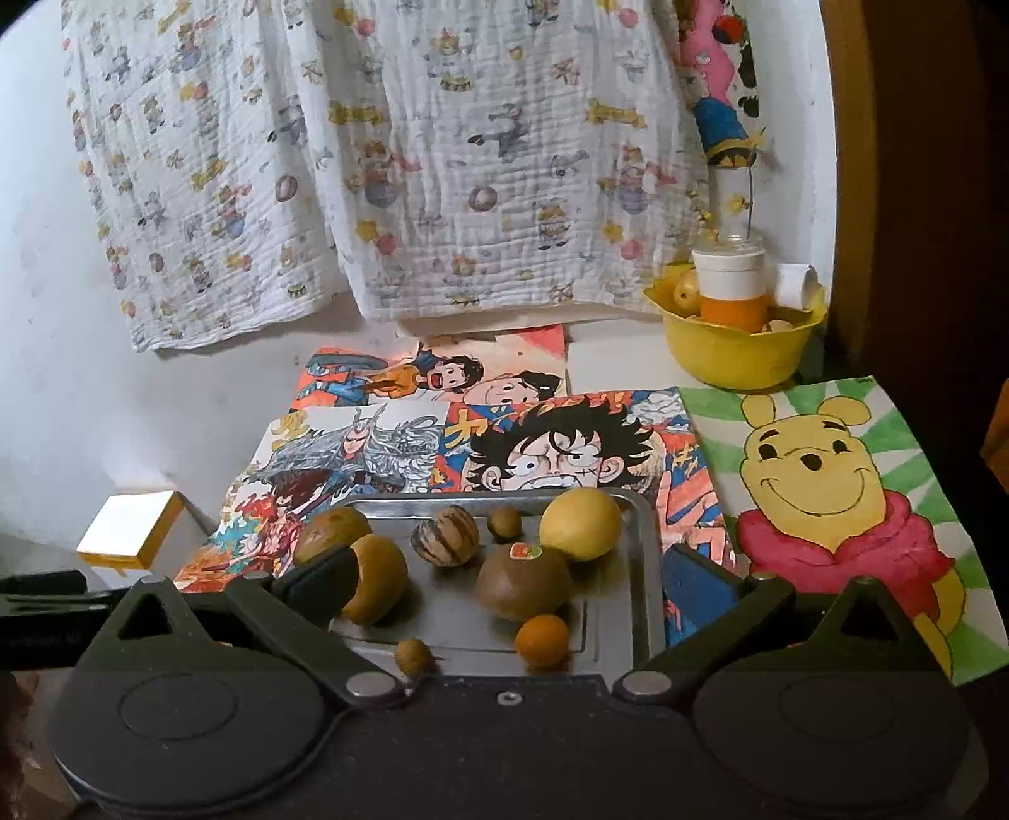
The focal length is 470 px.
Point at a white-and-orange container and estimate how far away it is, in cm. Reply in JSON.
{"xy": [731, 292], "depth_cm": 44.3}
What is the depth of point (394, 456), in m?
0.50
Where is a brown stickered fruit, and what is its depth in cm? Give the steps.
Pixel: (523, 581)
Endpoints: (476, 589), (570, 575)
Apparent span = √((570 - 476)² + (589 - 575)²) = 95 px
Real span ≈ 6.6 cm
Distance = focal length × real span / apparent span = 470 × 6.6 / 95 = 32.7 cm
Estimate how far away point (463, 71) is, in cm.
42.8
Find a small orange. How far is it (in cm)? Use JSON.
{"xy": [542, 638], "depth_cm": 28.0}
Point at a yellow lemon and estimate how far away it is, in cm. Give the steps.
Pixel: (581, 523)
Endpoints: (548, 506), (617, 541)
Apparent span = √((617 - 548)² + (541 - 506)²) = 77 px
Real span ≈ 5.9 cm
Distance = focal length × real span / apparent span = 470 × 5.9 / 77 = 36.0 cm
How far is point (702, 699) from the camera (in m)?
0.05
